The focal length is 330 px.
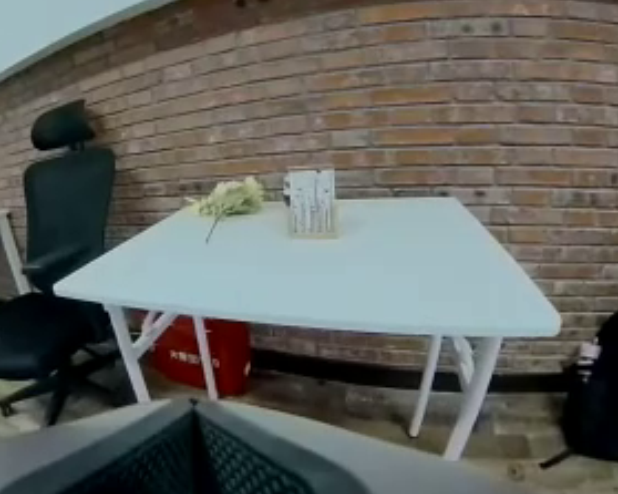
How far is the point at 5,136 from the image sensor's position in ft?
3.921

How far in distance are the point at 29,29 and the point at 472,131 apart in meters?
1.594

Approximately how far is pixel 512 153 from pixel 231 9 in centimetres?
93.5

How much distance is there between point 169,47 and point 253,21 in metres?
0.309

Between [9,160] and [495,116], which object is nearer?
[495,116]

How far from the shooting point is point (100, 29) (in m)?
0.960

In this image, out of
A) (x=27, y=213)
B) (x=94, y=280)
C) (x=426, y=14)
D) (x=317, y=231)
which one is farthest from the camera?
(x=27, y=213)

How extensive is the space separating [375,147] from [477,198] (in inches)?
13.26

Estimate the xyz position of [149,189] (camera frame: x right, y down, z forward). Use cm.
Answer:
(-60.0, -22.6, 116.8)

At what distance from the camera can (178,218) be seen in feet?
2.943

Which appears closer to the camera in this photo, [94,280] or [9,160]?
[94,280]

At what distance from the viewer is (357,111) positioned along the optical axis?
972mm

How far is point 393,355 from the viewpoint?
1.257 m

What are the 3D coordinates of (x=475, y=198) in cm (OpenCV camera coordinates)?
(49.6, -14.0, 100.4)

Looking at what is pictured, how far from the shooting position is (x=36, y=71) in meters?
1.050

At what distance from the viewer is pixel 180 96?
1025mm

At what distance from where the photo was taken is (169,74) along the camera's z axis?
1002mm

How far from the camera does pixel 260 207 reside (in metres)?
0.907

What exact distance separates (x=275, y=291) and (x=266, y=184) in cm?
67.0

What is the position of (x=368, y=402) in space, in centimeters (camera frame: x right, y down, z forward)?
(23.8, 56.3, 121.3)

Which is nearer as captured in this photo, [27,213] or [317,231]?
[317,231]

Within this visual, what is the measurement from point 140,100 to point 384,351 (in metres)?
1.287

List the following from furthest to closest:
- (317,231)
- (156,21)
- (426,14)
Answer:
(156,21) > (426,14) > (317,231)
